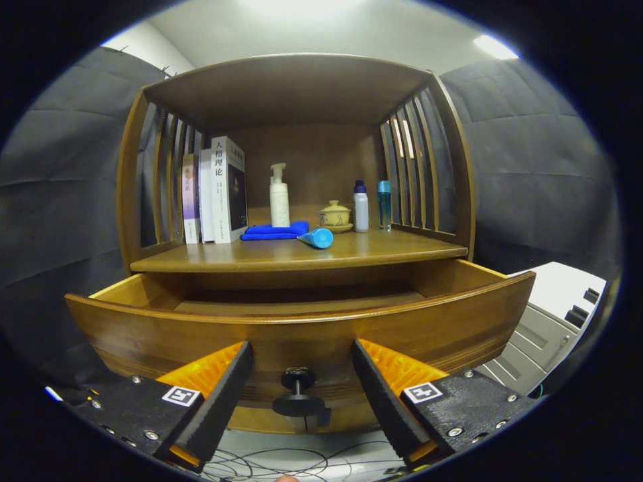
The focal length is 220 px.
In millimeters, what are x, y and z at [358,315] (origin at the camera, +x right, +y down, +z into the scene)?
(27, 59, 144)

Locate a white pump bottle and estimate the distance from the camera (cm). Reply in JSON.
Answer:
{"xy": [279, 197], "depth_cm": 49.0}

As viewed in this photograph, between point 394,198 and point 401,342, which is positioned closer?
point 401,342

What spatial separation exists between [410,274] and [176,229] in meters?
0.527

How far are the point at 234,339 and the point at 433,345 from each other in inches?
6.59

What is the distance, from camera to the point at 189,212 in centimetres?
42.3

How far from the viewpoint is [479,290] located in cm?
16.0

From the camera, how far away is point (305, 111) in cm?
47.1

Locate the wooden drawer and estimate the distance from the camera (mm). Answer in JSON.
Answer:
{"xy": [299, 331], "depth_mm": 139}

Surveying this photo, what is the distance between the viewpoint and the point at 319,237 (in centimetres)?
33.8

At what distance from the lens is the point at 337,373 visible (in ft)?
0.480

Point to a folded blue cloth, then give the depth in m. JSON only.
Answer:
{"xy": [272, 231], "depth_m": 0.460}

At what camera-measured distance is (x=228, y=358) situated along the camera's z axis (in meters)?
0.111

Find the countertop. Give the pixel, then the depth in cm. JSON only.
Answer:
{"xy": [305, 253], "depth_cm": 31.1}

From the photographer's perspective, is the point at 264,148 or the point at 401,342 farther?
the point at 264,148

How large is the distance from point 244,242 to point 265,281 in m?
0.106

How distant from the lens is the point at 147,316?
12.7 centimetres

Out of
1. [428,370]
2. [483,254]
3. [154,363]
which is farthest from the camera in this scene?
[483,254]

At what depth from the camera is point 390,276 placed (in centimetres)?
48.6

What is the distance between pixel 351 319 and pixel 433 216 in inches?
13.19

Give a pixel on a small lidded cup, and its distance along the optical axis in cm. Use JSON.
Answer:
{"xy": [335, 215], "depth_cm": 49.3}

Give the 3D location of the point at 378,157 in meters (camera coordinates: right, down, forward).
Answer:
(0.177, -0.287, 0.603)
